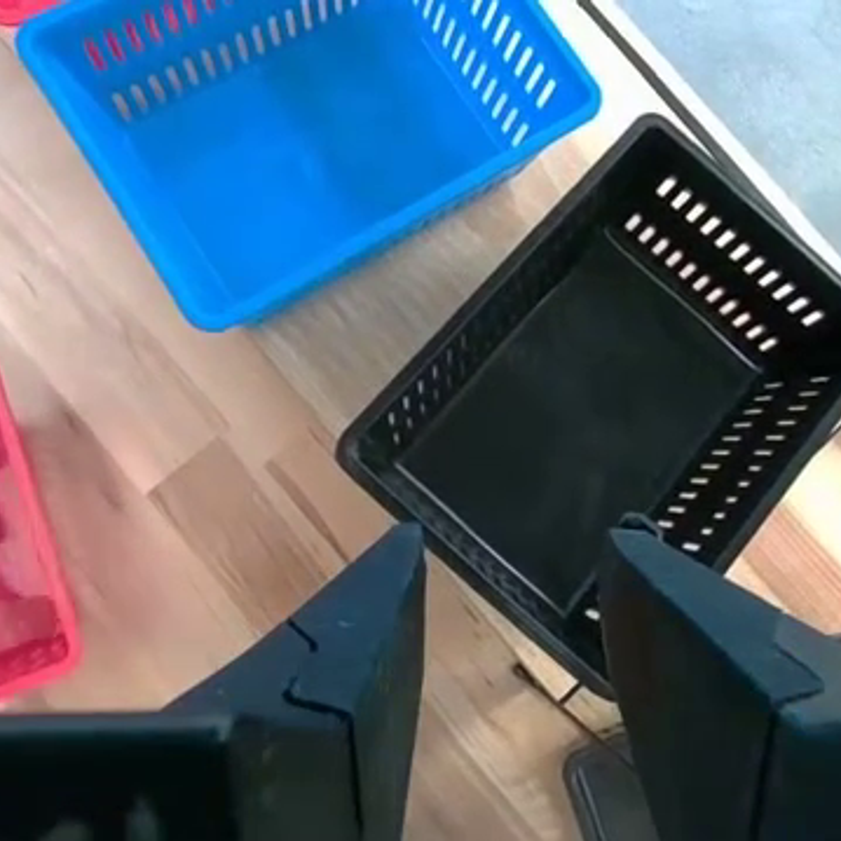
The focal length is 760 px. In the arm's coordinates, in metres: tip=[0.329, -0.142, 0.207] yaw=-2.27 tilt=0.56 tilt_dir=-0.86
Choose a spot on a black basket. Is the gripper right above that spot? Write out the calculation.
Black basket: at (619, 399)
Where the gripper would land: (414, 566)
Error right in the picture ≈ 0.078 m
Error up in the picture ≈ 0.066 m
Picture right, in the arm's axes = (cos(yaw), sin(yaw)) = (cos(-2.27), sin(-2.27)) = (-0.644, -0.765)
Picture up, in the arm's axes = (-sin(yaw), cos(yaw)) = (0.765, -0.644)
Move = error right × picture right + error up × picture up = 0.078 × (-0.644, -0.765) + 0.066 × (0.765, -0.644) = (0.000, -0.102) m
Target = tip + move = (0.329, -0.142) + (0.000, -0.102) = (0.329, -0.244) m
Length of the move = √(0.000² + (-0.102)²) = 0.102 m
Lined up (within 0.02 m)? 0.102 ≥ 0.02, so no
